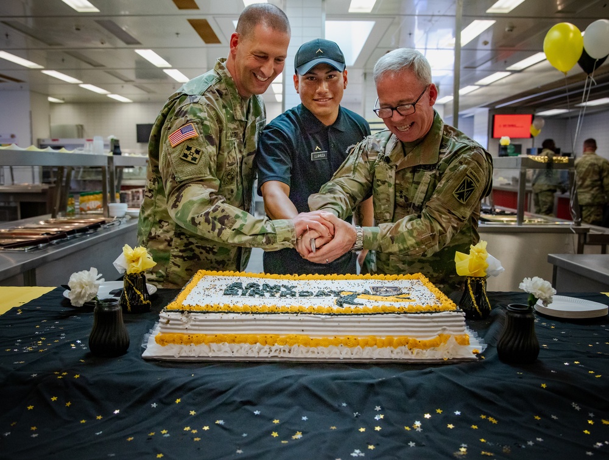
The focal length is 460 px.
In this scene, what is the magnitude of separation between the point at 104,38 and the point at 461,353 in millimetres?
8529

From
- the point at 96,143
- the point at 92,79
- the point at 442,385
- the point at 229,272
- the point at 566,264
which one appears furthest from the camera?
the point at 92,79

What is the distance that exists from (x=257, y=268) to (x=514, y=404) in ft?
16.1

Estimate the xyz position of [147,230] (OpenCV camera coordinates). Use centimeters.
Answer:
(-71, 0, 210)

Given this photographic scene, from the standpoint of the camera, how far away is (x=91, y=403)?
1.05m

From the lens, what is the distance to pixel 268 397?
1.07m

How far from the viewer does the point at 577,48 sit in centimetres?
441

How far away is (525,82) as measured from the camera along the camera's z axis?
11.8 metres

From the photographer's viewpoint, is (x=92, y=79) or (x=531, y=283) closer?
(x=531, y=283)

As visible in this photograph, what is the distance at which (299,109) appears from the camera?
226cm

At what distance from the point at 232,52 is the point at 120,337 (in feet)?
4.43

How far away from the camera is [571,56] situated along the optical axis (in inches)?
175

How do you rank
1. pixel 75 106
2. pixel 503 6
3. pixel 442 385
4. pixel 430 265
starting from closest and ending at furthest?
pixel 442 385, pixel 430 265, pixel 503 6, pixel 75 106

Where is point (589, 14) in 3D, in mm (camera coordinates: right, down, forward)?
(4123, -3115, 6707)

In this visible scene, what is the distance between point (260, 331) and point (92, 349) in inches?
17.9

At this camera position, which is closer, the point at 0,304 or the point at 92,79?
the point at 0,304

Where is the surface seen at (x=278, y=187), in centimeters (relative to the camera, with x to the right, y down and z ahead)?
(-12, -19, 214)

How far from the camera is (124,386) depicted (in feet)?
3.60

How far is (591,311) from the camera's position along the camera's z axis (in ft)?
5.24

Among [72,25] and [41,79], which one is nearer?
[72,25]

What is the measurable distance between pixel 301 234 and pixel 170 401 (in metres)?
0.95

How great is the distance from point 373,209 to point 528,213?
3354 millimetres

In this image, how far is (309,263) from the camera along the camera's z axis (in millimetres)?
2336
